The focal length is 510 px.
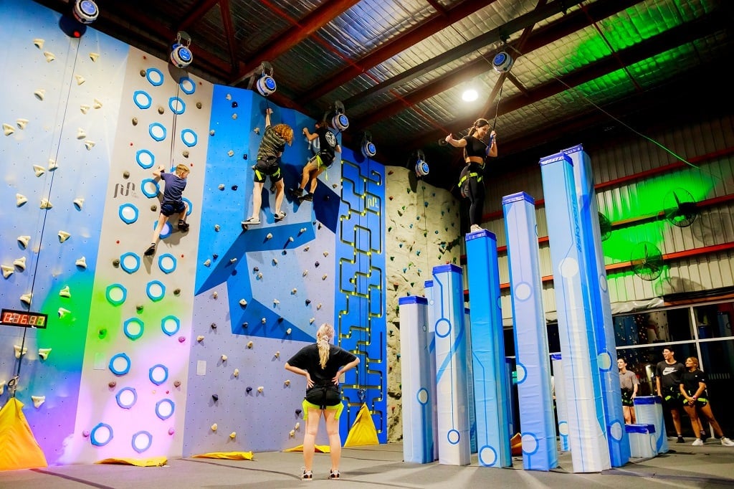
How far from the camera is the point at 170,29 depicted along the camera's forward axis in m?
8.37

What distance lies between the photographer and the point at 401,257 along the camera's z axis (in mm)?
11031

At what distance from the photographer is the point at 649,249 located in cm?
971

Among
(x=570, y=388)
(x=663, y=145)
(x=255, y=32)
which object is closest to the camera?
(x=570, y=388)

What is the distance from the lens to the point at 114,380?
6.38m

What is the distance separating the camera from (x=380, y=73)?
959 cm

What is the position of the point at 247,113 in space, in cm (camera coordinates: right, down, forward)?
(-198, -217, 844)

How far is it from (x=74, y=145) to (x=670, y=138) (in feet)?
35.6

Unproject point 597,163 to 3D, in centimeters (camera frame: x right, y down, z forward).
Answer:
(519, -182, 1146)

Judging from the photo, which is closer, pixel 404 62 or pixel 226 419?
pixel 226 419

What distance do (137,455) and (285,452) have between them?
2199mm

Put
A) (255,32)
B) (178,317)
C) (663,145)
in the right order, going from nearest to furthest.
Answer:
(178,317), (255,32), (663,145)

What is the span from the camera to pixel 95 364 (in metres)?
6.26

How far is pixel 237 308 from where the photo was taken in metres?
7.75

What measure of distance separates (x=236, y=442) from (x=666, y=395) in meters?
7.18

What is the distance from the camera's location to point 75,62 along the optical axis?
677cm

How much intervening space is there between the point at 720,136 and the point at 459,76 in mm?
5296

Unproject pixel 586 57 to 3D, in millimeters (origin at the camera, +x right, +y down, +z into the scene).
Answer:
(4041, -3448, 9359)

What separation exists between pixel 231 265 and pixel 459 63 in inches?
219

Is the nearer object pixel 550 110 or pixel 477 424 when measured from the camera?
pixel 477 424

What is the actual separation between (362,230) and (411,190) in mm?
1950

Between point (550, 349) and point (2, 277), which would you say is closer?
point (2, 277)

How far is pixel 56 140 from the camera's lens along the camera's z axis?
6.45m
